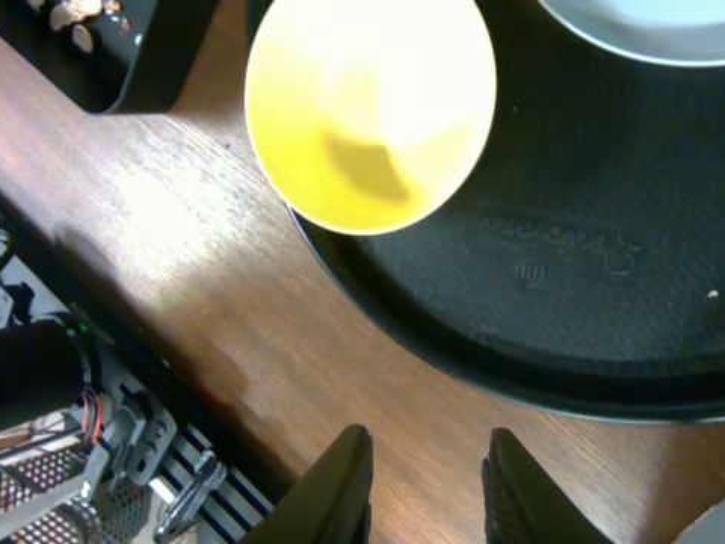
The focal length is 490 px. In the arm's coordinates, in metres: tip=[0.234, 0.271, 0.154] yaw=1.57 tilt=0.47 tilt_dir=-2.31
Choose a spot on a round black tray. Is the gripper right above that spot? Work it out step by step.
Round black tray: at (656, 271)
Going straight down, the gripper lands at: (538, 306)
Offset right in the picture ~ 0.052 m
Offset up in the picture ~ 0.020 m
Picture right, in the arm's axes = (cos(yaw), sin(yaw)) = (cos(1.57), sin(1.57)) = (0.001, 1.000)
Picture up, in the arm's axes = (-sin(yaw), cos(yaw)) = (-1.000, 0.001)
Move = offset right * picture right + offset up * picture up = 0.052 * (0.001, 1.000) + 0.020 * (-1.000, 0.001) = (-0.020, 0.052) m
New position = tip + move = (0.234, 0.271) + (-0.020, 0.052) = (0.214, 0.323) m
Length of the move = sqrt((-0.020)**2 + 0.052**2) = 0.056 m
Lined up (within 0.02 m)? 0.056 >= 0.02, so no
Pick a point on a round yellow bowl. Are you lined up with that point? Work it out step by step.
Round yellow bowl: at (370, 88)
Going straight down, the gripper lands at: (538, 306)
Offset right in the picture ~ -0.088 m
Offset up in the picture ~ 0.110 m
Picture right, in the arm's axes = (cos(yaw), sin(yaw)) = (cos(1.57), sin(1.57)) = (0.001, 1.000)
Picture up, in the arm's axes = (-sin(yaw), cos(yaw)) = (-1.000, 0.001)
Move = offset right * picture right + offset up * picture up = -0.088 * (0.001, 1.000) + 0.110 * (-1.000, 0.001) = (-0.110, -0.088) m
New position = tip + move = (0.234, 0.271) + (-0.110, -0.088) = (0.124, 0.183) m
Length of the move = sqrt((-0.110)**2 + (-0.088)**2) = 0.141 m
Lined up (within 0.02 m)? 0.141 >= 0.02, so no
